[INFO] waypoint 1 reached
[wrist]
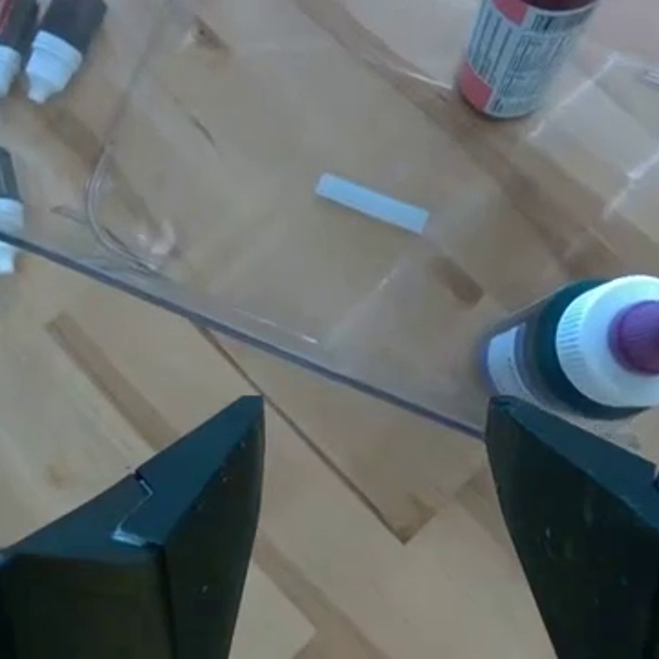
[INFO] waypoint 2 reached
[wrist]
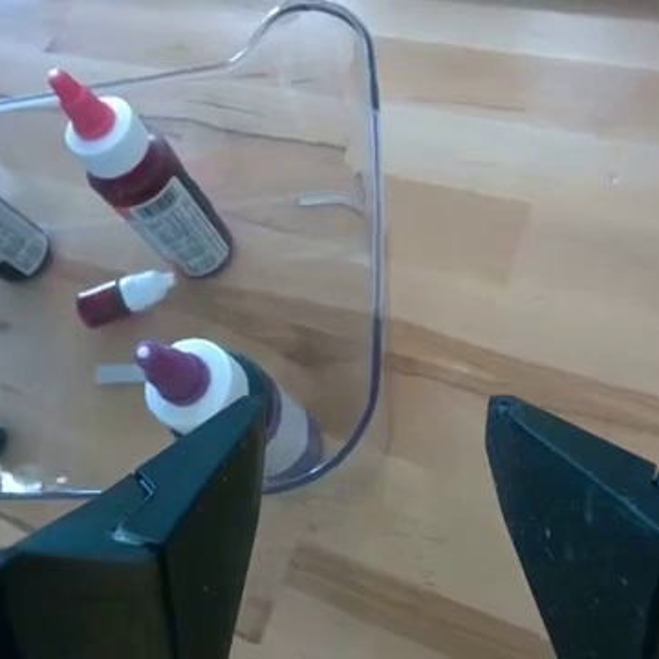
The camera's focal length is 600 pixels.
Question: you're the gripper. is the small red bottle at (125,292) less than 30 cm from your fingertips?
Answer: Yep.

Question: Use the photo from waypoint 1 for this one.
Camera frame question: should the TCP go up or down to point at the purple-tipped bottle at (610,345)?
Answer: Up.

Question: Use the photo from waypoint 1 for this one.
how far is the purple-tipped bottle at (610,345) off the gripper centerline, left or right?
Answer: Right: 4.5 cm.

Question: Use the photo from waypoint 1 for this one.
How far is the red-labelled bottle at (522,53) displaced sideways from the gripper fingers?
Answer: Right: 4.8 cm.

